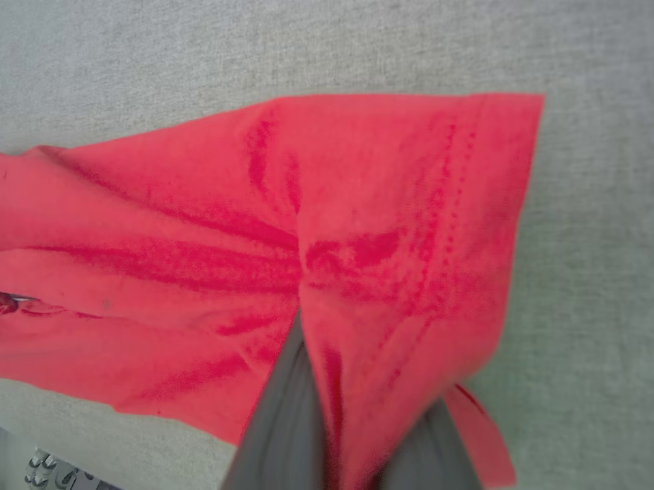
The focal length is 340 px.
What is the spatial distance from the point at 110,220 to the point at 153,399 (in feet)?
0.28

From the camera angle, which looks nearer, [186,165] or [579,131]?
[579,131]

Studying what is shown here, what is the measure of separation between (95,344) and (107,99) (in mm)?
127

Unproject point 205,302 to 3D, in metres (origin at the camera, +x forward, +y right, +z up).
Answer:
(0.136, -0.049, -0.023)

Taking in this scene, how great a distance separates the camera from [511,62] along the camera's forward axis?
10.1 centimetres

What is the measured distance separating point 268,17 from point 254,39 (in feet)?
0.04

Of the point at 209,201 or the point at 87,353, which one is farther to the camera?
the point at 87,353

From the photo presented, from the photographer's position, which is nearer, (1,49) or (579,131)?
(579,131)

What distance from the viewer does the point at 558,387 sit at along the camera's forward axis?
0.10 metres

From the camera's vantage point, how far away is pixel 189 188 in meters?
0.14

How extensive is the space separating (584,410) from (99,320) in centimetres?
20.5

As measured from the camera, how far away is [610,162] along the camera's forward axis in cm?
9.1

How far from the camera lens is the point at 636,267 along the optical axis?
8.8 centimetres

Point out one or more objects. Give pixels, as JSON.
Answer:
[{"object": "red cloth", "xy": [388, 225]}]

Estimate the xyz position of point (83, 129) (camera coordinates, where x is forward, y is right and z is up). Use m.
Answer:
(0.183, -0.132, 0.063)

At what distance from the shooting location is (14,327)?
19.8 centimetres

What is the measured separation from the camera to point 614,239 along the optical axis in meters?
0.09

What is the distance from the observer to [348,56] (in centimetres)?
12.3
